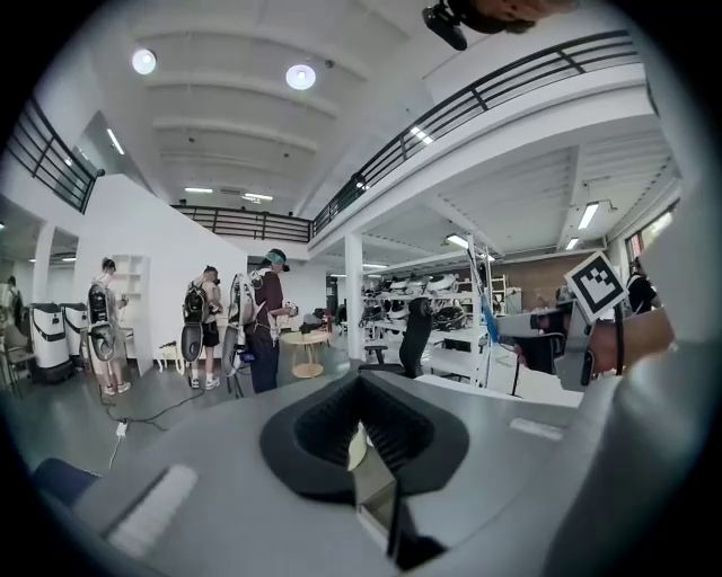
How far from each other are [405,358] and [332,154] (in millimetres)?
5391

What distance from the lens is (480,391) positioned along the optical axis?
1.917 feet

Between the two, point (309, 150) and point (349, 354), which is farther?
point (309, 150)

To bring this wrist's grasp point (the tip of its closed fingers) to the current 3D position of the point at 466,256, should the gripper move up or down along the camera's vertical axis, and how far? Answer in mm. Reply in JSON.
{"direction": "up", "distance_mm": 363}

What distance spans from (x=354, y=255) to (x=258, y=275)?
1.90 m

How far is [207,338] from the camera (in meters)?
1.60

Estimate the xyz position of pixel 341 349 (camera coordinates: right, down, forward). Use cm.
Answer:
(-42.9, 139.4, 360.5)

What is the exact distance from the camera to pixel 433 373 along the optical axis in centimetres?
256.8

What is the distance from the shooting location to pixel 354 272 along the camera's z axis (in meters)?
3.01

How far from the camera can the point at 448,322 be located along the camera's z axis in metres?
1.77

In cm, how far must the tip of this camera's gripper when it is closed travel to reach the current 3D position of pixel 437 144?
222.3

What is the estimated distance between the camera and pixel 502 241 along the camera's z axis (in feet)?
13.33

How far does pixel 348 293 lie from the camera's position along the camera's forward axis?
308.7 centimetres

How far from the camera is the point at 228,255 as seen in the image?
2.53 meters

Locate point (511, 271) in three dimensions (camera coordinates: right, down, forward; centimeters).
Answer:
(536.7, -56.8, 487.9)

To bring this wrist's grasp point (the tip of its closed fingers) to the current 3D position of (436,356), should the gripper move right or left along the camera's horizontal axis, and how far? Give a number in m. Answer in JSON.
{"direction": "right", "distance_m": 0.967}

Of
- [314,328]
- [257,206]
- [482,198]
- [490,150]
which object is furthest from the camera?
[257,206]

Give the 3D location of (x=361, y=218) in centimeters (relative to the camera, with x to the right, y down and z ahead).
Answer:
(1.4, -114.9, 271.0)

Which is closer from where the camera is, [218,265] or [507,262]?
[218,265]

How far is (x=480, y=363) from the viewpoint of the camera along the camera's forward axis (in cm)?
156.8

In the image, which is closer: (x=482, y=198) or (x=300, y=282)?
(x=482, y=198)

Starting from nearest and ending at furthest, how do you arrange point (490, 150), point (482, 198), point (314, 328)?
point (490, 150)
point (482, 198)
point (314, 328)

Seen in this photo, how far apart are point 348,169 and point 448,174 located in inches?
210.18

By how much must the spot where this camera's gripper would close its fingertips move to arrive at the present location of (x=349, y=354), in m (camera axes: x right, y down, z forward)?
(-0.226, 1.223, 2.963)

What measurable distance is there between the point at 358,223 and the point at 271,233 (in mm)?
3031

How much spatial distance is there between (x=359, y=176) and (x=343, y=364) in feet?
12.04

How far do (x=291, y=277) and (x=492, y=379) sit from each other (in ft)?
19.49
